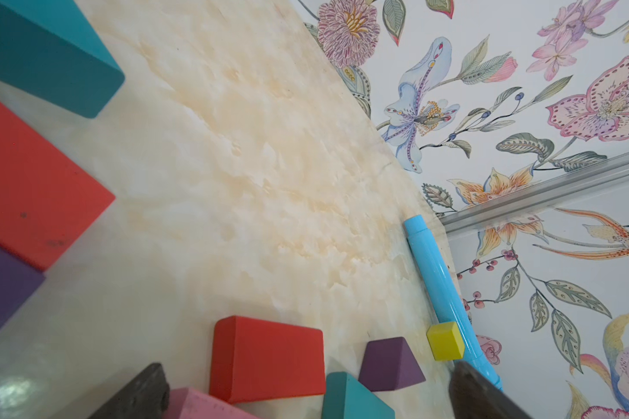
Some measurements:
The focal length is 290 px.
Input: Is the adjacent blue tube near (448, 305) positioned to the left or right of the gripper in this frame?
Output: right
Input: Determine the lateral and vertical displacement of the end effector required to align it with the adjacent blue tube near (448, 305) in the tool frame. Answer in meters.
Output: right by 0.169 and down by 0.165
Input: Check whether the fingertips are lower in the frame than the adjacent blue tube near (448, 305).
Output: yes
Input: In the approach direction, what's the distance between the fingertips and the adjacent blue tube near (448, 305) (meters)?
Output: 0.209
